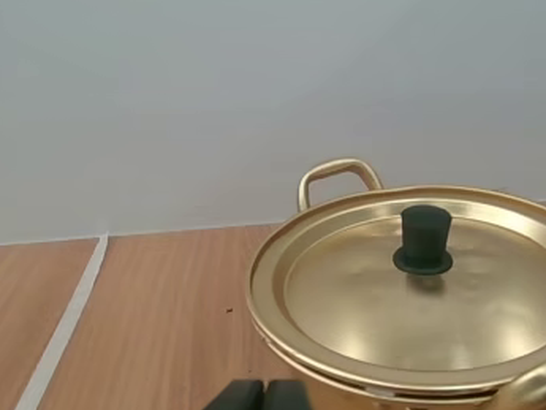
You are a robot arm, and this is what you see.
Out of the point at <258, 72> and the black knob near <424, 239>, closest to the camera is the black knob near <424, 239>.
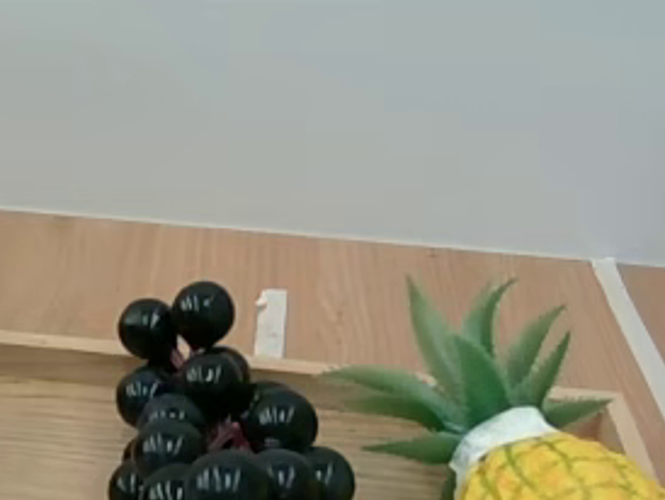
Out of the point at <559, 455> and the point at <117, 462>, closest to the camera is the point at <559, 455>.
